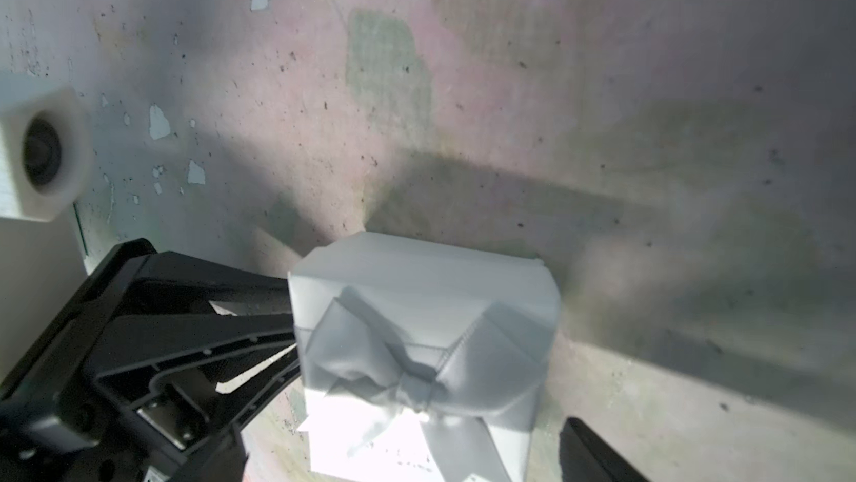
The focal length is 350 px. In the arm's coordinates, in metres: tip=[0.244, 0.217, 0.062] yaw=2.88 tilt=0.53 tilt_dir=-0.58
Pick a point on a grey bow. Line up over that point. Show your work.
Grey bow: pixel (417, 392)
Spot straight below the gripper: (403, 423)
Error right in the picture ≈ 0.004 m
Error up in the picture ≈ 0.011 m
Picture right, in the arm's axes = (cos(yaw), sin(yaw)) = (cos(2.88), sin(2.88)) = (-0.966, 0.259)
Picture up, in the arm's axes = (-sin(yaw), cos(yaw)) = (-0.259, -0.966)
Move = error right × picture right + error up × picture up = 0.004 × (-0.966, 0.259) + 0.011 × (-0.259, -0.966) = (-0.007, -0.010) m
New position = tip + move = (0.244, 0.217) + (-0.007, -0.010) = (0.237, 0.207) m
Length of the move = √((-0.007)² + (-0.010)²) = 0.012 m
Lined up before the move (within 0.02 m)? 0.012 < 0.02, so yes
